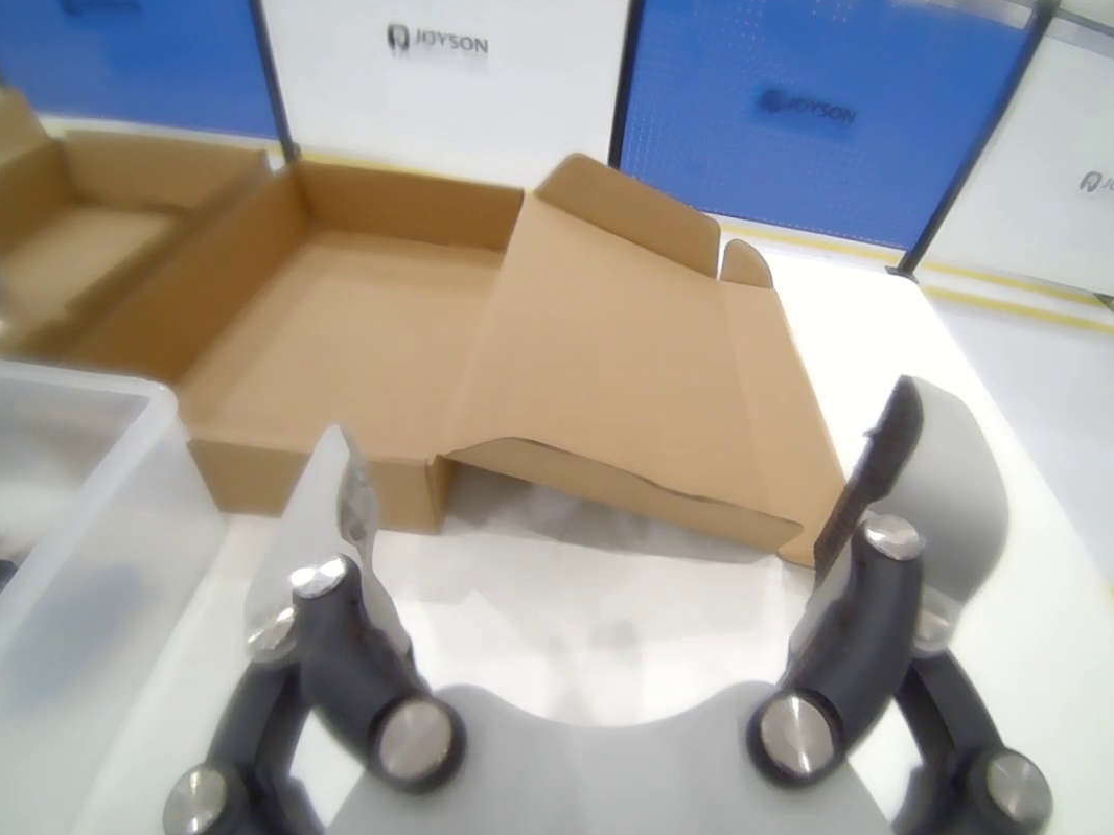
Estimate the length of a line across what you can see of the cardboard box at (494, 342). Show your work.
Actual size ≈ 49.3 cm
Endpoints: (113, 310), (803, 368)
Size in pixels = √((803 − 113)² + (368 − 310)²) = 692 px
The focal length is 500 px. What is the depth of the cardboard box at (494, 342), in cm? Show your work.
Depth = focal length × actual size / size in pixels = 500 × 49.3 / 692 = 35.6 cm
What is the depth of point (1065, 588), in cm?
32.4
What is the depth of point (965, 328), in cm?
229.7
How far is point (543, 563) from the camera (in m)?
0.286
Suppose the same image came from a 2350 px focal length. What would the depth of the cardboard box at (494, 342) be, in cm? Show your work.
Depth = focal length × actual size / size in pixels = 2350 × 49.3 / 692 = 167.4 cm
